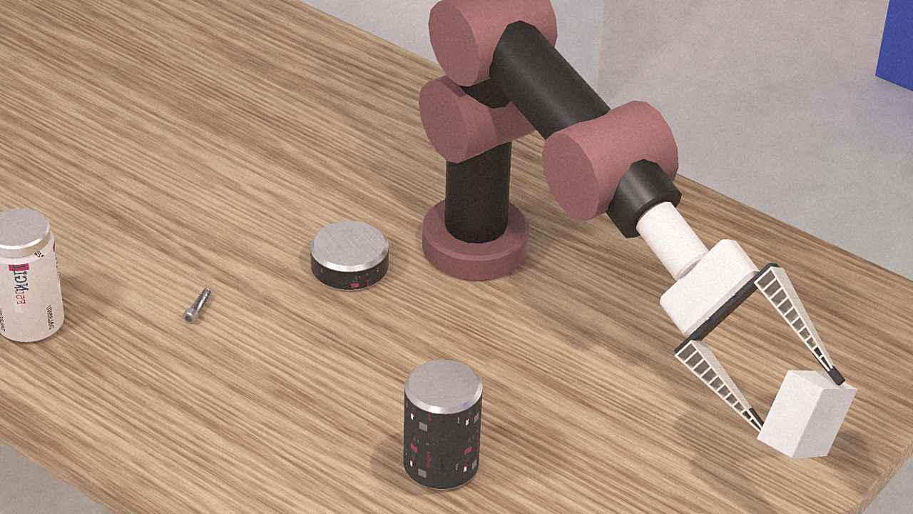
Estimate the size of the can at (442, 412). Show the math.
Real size ≈ 12.6 cm
Edges: (440, 489), (444, 360)
Size in the image = √((444 - 440)² + (489 - 360)²) = 129 px
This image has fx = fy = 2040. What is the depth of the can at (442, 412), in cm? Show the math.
Distance from the camera = focal length × real size / size in the image = 2040 × 12.6 / 129 = 199.3 cm
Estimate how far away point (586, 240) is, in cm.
227.0
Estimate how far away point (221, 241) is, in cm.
225.2
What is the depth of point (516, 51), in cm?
199.8
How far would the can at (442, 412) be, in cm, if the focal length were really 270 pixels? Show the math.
Distance from the camera = focal length × real size / size in the image = 270 × 12.6 / 129 = 26.4 cm
